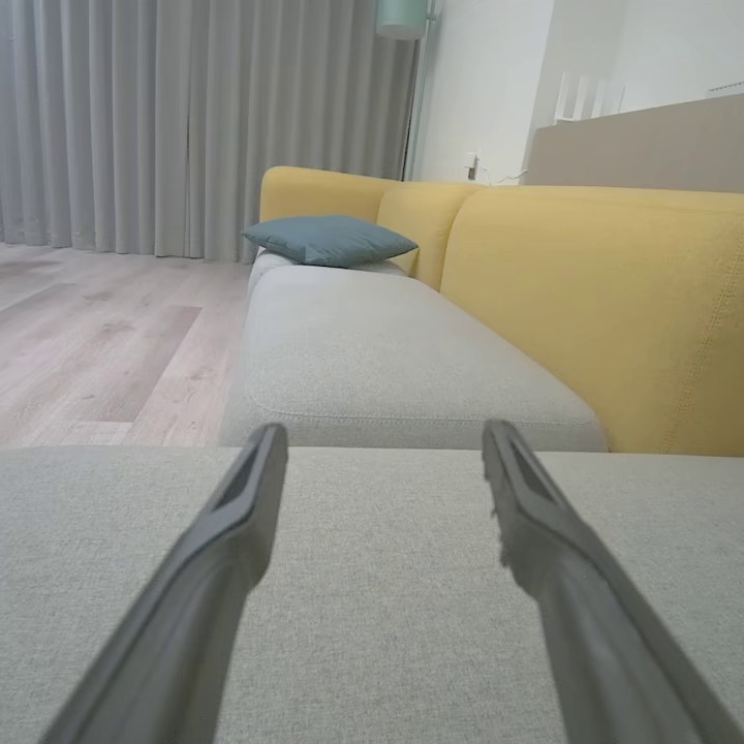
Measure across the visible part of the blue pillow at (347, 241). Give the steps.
Actual size ≈ 58.9 cm
Edges: (251, 241), (411, 241)
Size in pixels = 411 − 251 = 160 px
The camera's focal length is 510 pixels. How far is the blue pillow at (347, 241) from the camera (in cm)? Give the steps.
Depth = focal length × actual size / size in pixels = 510 × 58.9 / 160 = 187.7 cm
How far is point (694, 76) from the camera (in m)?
1.396
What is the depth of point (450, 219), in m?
1.713
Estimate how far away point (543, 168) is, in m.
1.749
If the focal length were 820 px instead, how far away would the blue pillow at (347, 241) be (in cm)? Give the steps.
Depth = focal length × actual size / size in pixels = 820 × 58.9 / 160 = 301.9 cm
